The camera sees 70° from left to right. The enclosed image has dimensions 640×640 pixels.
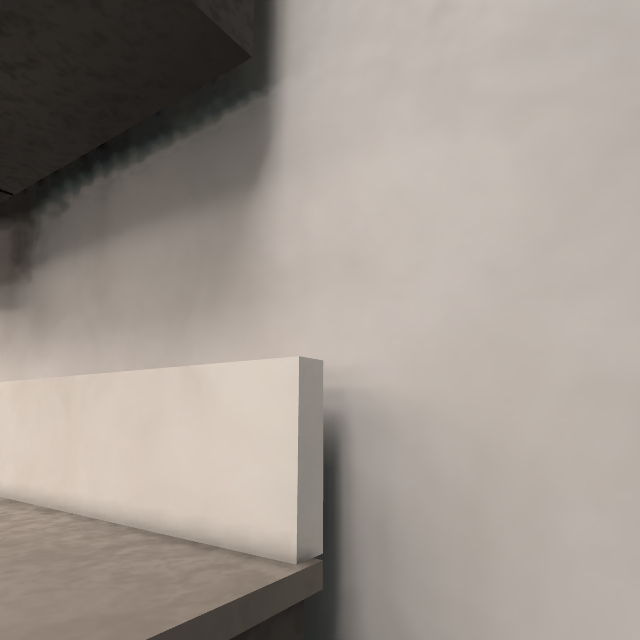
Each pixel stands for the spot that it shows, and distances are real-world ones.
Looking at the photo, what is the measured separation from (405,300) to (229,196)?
1.828 ft

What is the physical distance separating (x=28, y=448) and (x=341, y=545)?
887 millimetres

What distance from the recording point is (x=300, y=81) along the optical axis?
41.41 inches

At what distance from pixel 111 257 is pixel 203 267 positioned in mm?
428

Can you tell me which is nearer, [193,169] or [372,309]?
[372,309]

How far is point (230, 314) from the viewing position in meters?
1.052

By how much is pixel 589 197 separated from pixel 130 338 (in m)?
1.109

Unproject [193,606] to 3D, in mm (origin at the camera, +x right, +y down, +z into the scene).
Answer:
(-146, 330, 530)

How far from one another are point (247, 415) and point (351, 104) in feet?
2.168

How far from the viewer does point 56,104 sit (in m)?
1.126

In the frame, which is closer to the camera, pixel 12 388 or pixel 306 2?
pixel 306 2

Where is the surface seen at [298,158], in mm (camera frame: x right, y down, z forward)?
(-47, -356, 1014)

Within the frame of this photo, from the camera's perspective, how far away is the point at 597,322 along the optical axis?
636mm

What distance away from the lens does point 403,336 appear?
2.617 feet

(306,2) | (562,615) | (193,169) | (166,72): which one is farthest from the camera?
(193,169)

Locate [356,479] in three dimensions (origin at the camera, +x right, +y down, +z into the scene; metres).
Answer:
(0.064, 0.278, 0.802)

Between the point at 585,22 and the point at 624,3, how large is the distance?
5.2cm

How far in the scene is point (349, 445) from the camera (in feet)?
2.694

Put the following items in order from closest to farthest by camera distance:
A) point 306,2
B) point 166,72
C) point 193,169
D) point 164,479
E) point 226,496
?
point 226,496
point 164,479
point 166,72
point 306,2
point 193,169

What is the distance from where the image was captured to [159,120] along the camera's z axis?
136.5 centimetres

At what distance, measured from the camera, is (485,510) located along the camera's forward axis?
2.217 ft

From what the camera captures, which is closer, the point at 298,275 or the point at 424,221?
the point at 424,221

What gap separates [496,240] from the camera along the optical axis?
734 mm
